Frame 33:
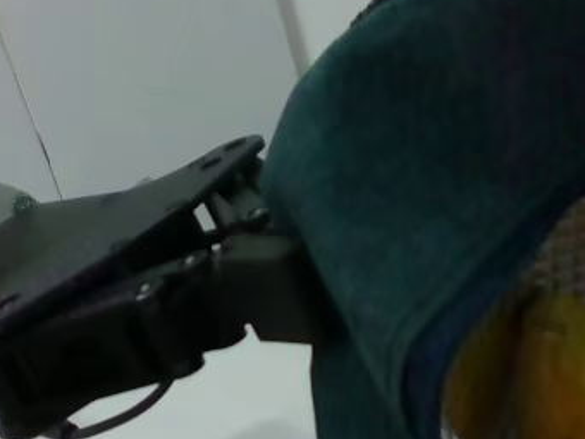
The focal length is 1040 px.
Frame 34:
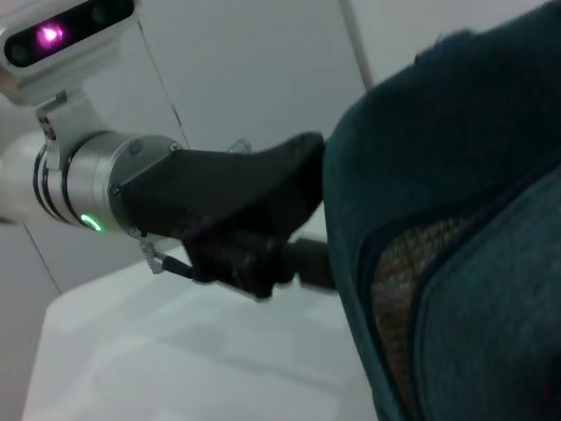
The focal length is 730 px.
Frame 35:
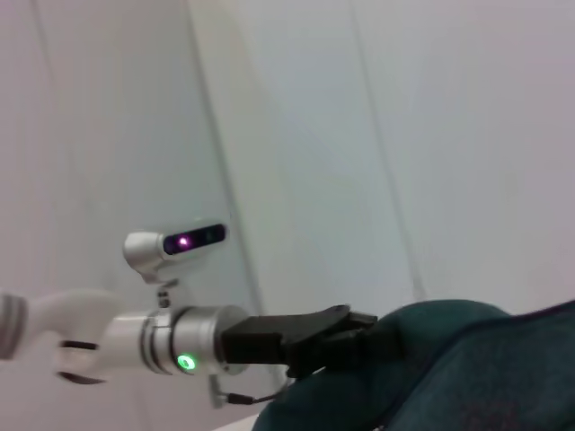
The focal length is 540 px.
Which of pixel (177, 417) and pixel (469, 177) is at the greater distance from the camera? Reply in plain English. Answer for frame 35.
It would be pixel (177, 417).

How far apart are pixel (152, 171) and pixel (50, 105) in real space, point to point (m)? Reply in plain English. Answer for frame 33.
Close to 0.16 meters.

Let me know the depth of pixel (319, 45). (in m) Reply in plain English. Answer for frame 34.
About 1.37 meters from the camera.

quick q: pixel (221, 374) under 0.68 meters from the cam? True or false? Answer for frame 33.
True

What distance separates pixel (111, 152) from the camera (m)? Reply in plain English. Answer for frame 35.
Estimated at 1.42 meters.

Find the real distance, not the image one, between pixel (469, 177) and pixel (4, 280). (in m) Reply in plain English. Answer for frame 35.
The distance is about 1.14 meters.

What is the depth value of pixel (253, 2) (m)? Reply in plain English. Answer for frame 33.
About 1.36 meters.

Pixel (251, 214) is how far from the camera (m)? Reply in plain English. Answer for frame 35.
Around 1.42 meters.

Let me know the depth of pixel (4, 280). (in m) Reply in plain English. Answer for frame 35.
1.31 meters, roughly.

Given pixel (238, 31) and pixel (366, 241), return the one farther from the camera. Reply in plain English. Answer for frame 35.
That's pixel (238, 31).

